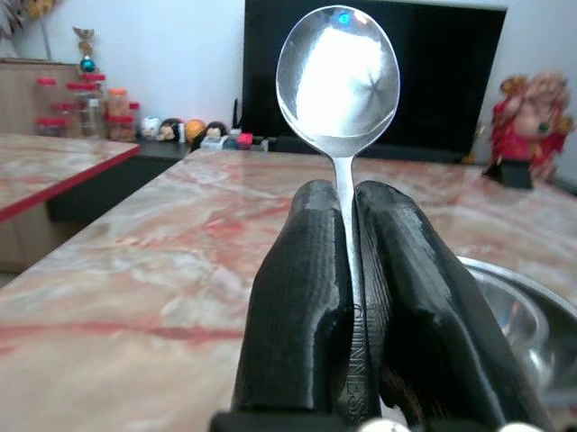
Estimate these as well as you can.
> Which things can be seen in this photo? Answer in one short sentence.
There is a spoon held in black gripper fingers, a table, a metal bowl or dish, a dark screen, jars with red lids, small round-headed figures and a red and gold figurine.
> How far is the metal spoon at [338, 72] from where the picture was taken? (in cm)
11.9
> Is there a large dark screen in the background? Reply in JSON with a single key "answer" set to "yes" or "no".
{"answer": "yes"}
> Depth-wise, which is further back, the spot at [83, 157] or the spot at [123, 284]?
spot at [83, 157]
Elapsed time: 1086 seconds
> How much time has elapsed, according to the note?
1086 seconds
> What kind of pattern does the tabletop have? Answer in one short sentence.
The tabletop has a marble-like pattern of reddish-pink streaks on a pale background.
